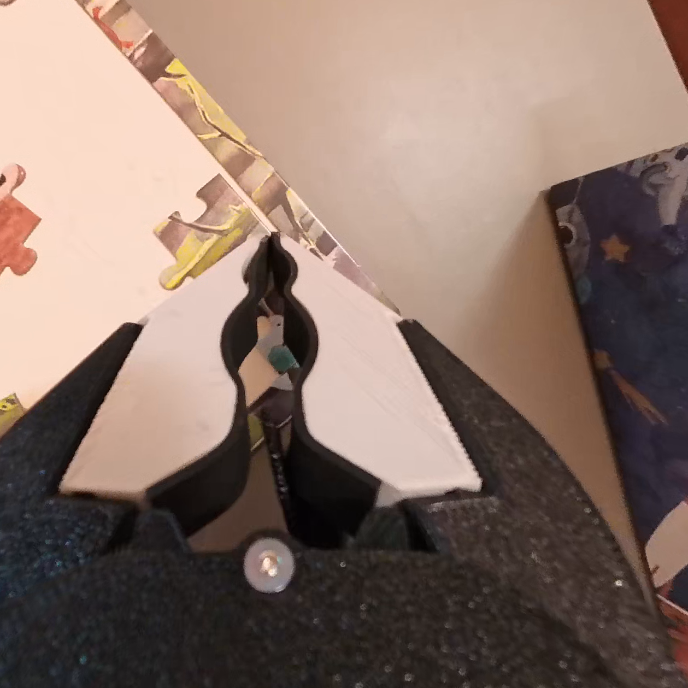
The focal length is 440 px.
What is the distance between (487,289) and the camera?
0.168 m

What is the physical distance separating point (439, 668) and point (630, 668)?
0.072ft

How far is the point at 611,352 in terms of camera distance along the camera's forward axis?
0.168 meters

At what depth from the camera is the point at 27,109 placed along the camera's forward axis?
128mm

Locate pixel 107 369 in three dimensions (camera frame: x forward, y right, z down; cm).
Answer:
(7.9, -4.5, 0.4)

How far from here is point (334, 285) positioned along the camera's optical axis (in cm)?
10.7

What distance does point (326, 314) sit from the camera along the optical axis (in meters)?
0.098

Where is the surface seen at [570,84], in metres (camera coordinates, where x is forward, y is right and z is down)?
(0.162, 0.080, -0.096)

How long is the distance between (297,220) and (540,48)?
107 mm

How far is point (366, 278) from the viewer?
0.159 metres

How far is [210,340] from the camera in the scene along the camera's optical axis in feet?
0.287

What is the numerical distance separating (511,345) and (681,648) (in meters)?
0.119

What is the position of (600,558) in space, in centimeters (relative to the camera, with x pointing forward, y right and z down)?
(6.6, 3.1, 2.6)

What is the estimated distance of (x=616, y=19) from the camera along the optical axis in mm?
161

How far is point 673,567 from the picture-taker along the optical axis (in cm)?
18.1
